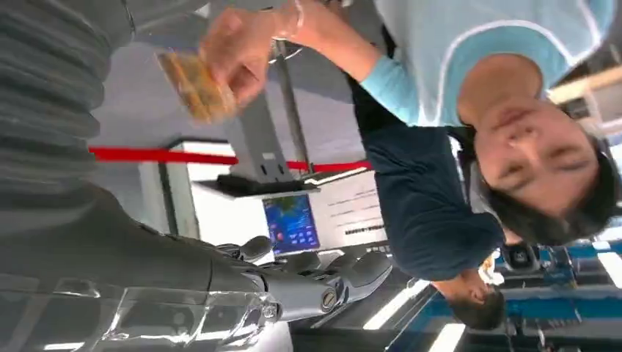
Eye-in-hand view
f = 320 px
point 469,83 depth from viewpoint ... 59.7 cm
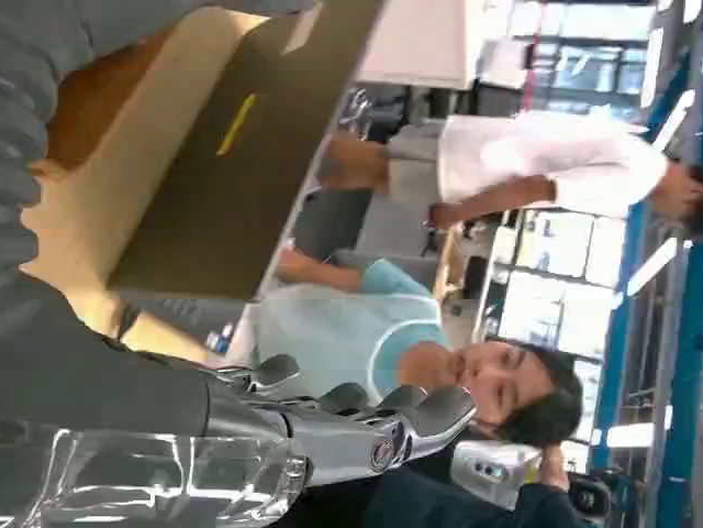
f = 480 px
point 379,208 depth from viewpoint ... 356.9 cm
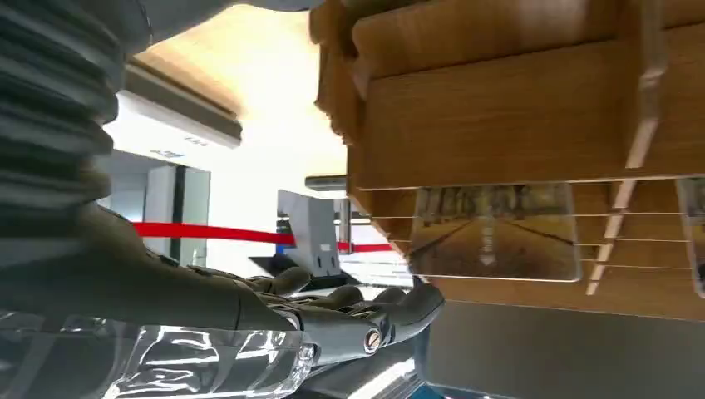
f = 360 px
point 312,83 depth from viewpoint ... 23.9 cm
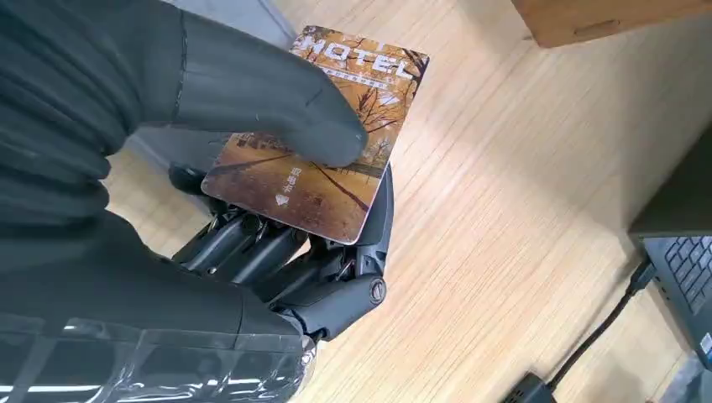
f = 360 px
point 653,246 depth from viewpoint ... 32.1 cm
